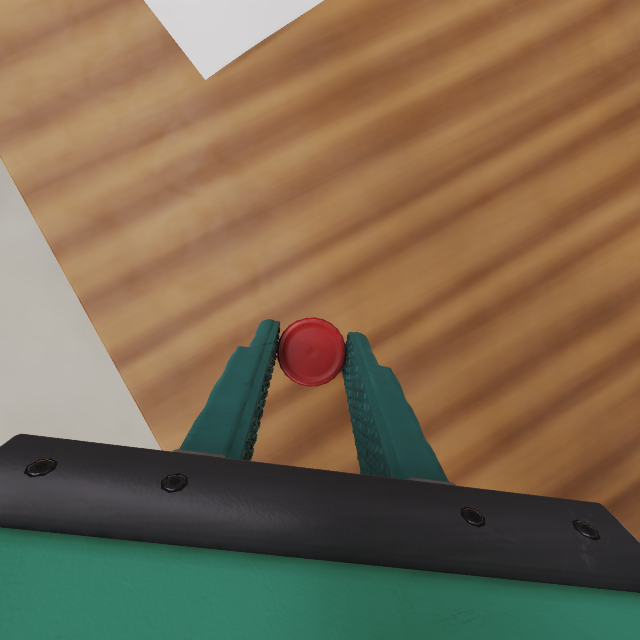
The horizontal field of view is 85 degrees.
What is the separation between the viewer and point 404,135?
0.308 meters

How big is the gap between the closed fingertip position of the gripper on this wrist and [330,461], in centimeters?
13.5

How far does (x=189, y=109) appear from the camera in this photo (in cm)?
28.9

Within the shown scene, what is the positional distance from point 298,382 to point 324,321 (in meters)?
0.036

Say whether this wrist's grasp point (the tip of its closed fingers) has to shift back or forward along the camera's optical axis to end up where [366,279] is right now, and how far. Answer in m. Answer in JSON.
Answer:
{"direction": "forward", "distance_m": 0.093}

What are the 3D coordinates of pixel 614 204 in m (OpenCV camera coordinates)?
(0.275, -0.108, 0.328)

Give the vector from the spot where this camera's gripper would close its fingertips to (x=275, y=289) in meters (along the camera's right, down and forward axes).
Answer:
(-0.032, -0.040, 0.085)

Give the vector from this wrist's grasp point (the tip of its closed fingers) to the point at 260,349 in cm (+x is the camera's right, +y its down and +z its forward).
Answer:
(-2.2, -0.2, -5.0)

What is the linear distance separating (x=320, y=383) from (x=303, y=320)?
0.036 meters

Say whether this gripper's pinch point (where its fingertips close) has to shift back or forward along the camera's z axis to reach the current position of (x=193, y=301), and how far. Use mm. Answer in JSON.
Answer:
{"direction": "forward", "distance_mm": 77}

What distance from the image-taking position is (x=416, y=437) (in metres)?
0.112

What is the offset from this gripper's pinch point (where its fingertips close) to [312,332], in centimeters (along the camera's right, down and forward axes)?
(0.1, -0.8, -1.4)

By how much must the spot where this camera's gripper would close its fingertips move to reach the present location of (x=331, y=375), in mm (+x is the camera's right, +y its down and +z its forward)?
(11, 16, -15)

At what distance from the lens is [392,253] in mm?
304

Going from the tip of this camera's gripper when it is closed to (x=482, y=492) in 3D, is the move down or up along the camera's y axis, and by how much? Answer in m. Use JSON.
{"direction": "down", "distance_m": 0.023}

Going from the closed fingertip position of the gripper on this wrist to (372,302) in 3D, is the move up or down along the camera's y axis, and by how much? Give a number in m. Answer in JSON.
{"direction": "up", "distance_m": 0.030}

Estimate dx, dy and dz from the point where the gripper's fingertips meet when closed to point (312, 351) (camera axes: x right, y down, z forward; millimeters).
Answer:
(1, 3, -15)

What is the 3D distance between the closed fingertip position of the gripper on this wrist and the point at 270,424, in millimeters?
113

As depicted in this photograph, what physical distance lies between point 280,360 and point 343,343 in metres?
0.036

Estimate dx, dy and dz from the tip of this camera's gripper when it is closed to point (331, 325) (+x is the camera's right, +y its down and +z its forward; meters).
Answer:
(0.011, -0.012, -0.014)
